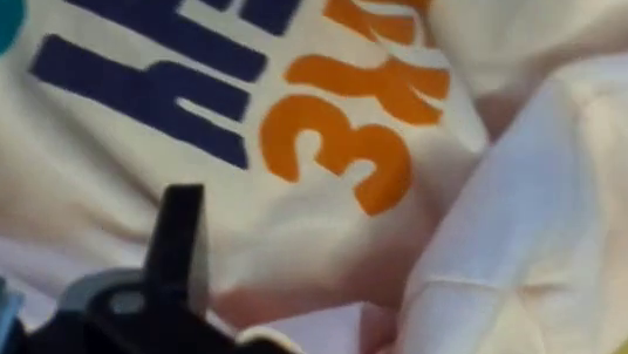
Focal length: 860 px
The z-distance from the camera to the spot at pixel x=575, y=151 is 218 millimetres.
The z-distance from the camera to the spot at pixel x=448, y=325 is 204 millimetres.
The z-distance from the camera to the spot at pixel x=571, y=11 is 211 millimetres.
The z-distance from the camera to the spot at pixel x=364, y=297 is 236 millimetres.
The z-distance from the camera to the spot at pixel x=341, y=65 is 208 millimetres.
